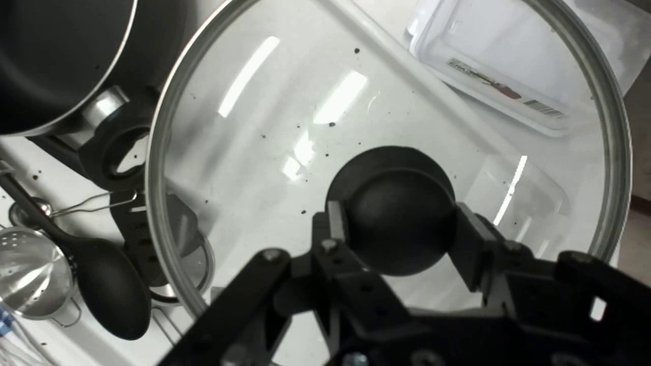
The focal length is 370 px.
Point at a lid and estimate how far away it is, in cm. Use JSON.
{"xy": [297, 90], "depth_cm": 36.0}
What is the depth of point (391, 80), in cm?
35.0
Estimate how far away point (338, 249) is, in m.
0.124
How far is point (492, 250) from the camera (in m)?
0.126
